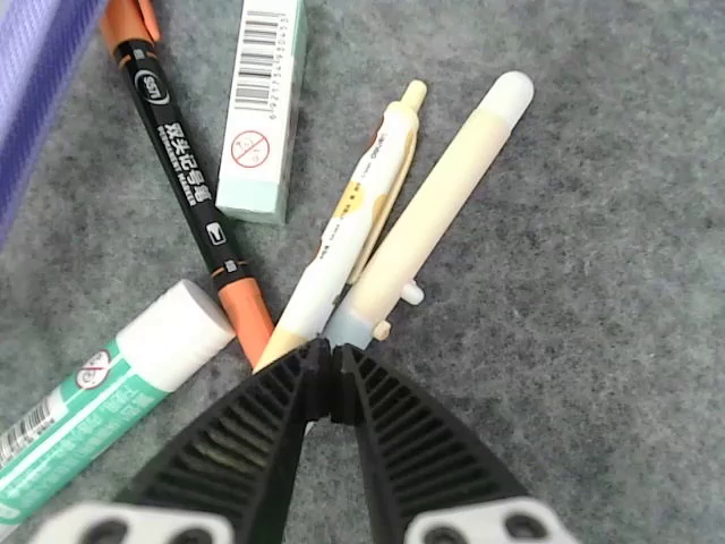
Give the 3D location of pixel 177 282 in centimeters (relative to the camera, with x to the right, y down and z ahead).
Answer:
(-5.4, 0.3, 14.0)

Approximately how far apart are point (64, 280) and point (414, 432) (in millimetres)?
107

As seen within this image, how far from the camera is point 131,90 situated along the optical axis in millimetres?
144

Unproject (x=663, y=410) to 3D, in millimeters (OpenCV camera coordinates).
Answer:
(74, 35, 130)

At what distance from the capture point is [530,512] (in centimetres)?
7.5

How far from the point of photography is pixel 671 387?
0.131 metres

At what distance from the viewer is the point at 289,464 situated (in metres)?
0.100

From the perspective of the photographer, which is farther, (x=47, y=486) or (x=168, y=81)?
(x=168, y=81)

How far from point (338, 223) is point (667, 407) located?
0.096 metres

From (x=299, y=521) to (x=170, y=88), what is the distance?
0.124m

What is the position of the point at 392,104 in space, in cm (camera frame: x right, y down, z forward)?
(0.5, -4.7, 14.3)

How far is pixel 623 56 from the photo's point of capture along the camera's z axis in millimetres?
147

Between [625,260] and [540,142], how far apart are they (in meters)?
0.040

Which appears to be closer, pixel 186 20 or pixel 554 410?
pixel 554 410

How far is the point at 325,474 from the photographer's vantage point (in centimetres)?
12.9

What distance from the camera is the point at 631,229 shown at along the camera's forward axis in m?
0.139

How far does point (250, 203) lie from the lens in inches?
5.24

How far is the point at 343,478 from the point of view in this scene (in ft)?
0.424

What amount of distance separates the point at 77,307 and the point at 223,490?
0.278 feet
